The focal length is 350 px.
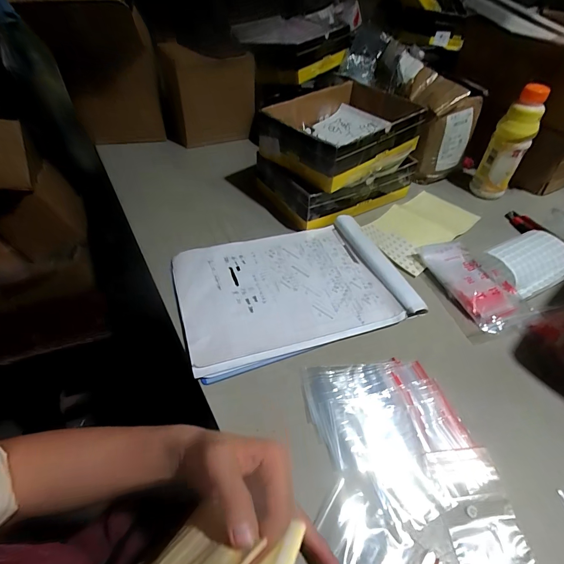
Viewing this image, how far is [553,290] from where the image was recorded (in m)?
0.509

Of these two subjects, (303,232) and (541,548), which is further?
(303,232)

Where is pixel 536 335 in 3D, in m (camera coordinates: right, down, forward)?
(0.335, 0.071, 0.444)

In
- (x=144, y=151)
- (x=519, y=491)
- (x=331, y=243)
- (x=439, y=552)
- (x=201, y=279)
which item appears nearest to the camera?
(x=439, y=552)

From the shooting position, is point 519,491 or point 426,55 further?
point 426,55

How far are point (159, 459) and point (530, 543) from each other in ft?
1.140

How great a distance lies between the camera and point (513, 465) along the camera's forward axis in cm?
34.4

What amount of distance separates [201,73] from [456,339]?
71.5cm

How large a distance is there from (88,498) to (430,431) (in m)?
0.352

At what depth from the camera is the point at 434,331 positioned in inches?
18.20

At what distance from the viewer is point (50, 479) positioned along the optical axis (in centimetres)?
33.1

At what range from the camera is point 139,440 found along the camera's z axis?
33.7 centimetres

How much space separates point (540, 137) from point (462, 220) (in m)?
0.202

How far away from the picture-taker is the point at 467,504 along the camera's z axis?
0.314m

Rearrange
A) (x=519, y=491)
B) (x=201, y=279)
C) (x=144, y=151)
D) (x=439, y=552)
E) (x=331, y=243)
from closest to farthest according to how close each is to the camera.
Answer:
(x=439, y=552)
(x=519, y=491)
(x=201, y=279)
(x=331, y=243)
(x=144, y=151)

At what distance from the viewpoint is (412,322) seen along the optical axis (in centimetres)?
47.1

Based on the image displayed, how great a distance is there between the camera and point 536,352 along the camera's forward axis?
0.430m

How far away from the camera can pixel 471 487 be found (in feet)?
1.067

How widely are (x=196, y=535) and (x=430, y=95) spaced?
2.393ft

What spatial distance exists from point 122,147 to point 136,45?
22.7cm

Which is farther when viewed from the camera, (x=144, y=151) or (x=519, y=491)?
(x=144, y=151)

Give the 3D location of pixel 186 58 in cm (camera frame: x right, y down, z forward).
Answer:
(-19.1, -44.7, 71.9)

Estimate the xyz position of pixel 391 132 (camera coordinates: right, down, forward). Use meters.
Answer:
(0.177, -0.240, 0.564)
